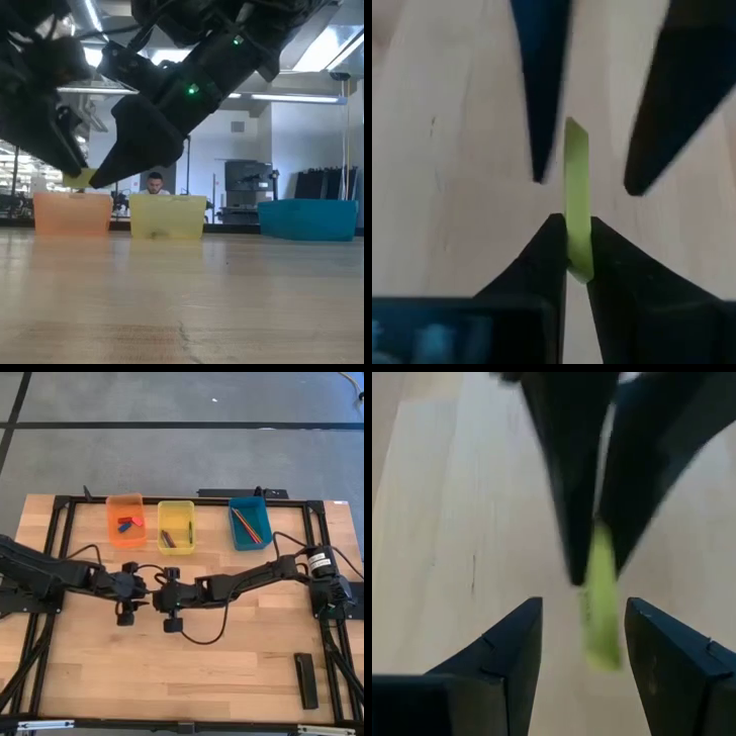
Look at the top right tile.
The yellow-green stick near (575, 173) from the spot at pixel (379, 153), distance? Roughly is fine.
108 mm.
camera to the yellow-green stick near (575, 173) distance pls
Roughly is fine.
104 mm.
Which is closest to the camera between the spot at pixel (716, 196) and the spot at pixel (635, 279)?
The spot at pixel (635, 279).
